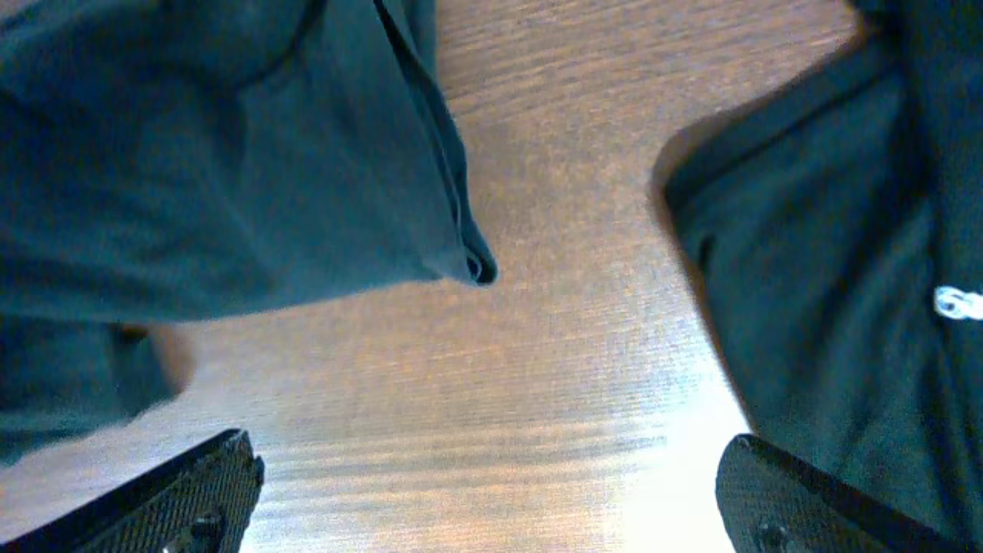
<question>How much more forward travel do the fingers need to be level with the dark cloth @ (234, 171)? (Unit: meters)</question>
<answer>0.143 meters</answer>
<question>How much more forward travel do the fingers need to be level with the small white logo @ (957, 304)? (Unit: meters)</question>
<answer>0.097 meters</answer>
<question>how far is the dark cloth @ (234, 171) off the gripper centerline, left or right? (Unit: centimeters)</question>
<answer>left: 11.1 centimeters</answer>
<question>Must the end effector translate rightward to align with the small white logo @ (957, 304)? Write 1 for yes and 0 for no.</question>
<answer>1</answer>
